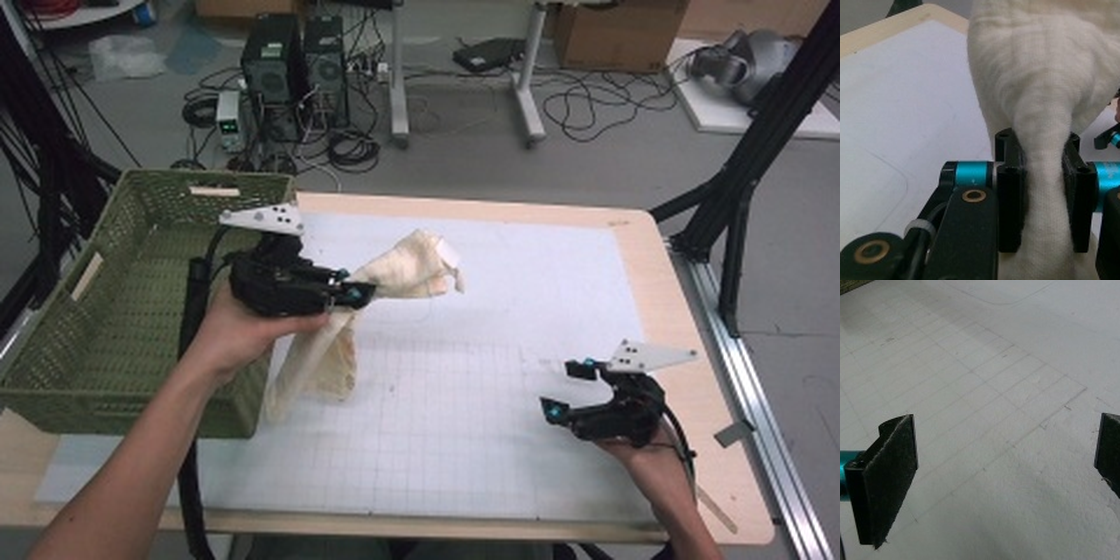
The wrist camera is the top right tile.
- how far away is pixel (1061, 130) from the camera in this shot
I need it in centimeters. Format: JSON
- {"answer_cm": 9.4}
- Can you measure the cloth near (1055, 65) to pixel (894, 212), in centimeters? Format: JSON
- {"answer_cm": 25.0}
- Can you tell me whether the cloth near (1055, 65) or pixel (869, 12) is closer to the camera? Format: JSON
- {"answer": "cloth near (1055, 65)"}
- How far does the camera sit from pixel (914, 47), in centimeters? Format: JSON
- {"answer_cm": 50.4}
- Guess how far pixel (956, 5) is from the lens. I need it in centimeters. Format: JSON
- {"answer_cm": 216.4}
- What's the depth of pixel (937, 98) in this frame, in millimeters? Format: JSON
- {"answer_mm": 428}
